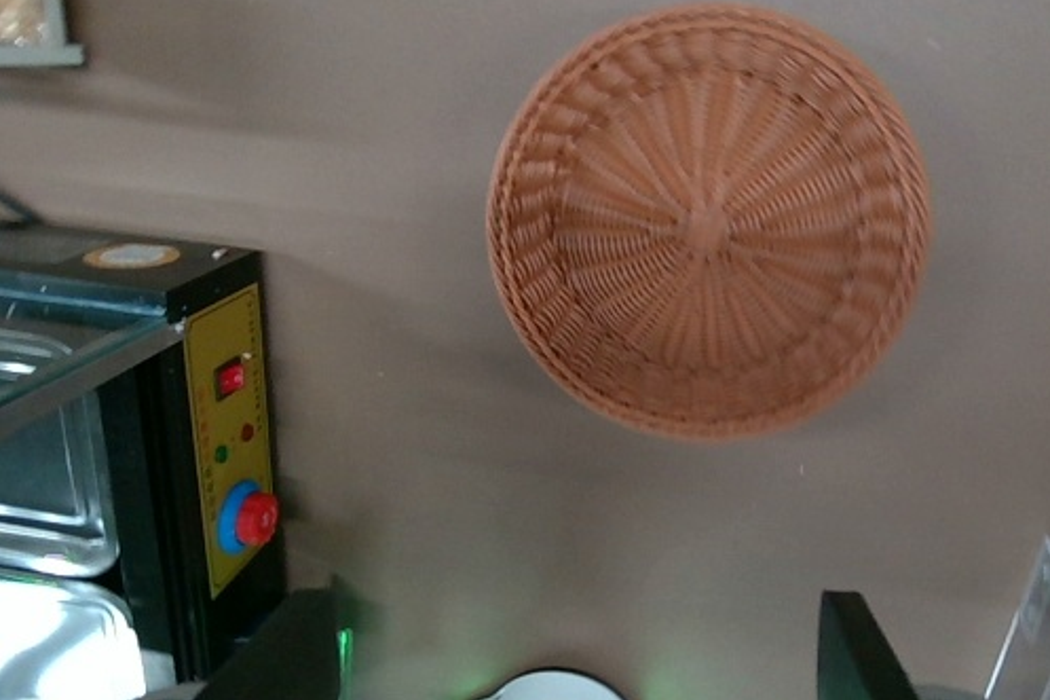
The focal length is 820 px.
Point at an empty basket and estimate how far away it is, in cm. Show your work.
Pixel: (708, 220)
Edges: (487, 236), (928, 210)
Size in the image = √((928 - 487)² + (236 - 210)²) = 442 px
Physical size ≈ 29.2 cm
Depth = focal length · physical size / size in the image = 820 · 29.2 / 442 = 54.2 cm
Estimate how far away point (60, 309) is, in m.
0.543
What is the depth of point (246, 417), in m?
0.645
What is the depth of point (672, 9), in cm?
50.2
